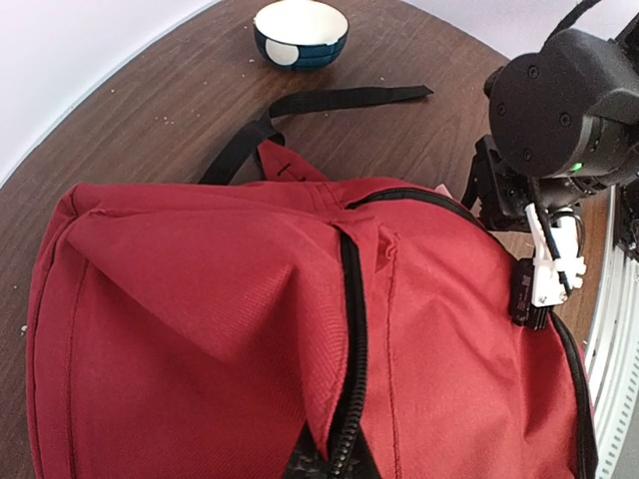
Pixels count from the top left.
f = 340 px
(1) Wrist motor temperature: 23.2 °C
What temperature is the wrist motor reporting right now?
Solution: The wrist motor is reporting 23.2 °C.
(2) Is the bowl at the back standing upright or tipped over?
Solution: The bowl is standing upright.
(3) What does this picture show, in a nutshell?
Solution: It shows a black robot arm reaching toward a red zippered bag on a wooden surface, with a small bowl behind it.
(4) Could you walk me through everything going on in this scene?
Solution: A red fabric bag with black zippers lies on a dark wooden surface, with a black strap trailing out behind it. A blue and white bowl sits further back. On the right, a black robotic arm with a white part near its end reaches down to the bag.
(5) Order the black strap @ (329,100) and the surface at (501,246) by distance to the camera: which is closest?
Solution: the surface at (501,246)
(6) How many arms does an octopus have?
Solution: An octopus has eight arms.
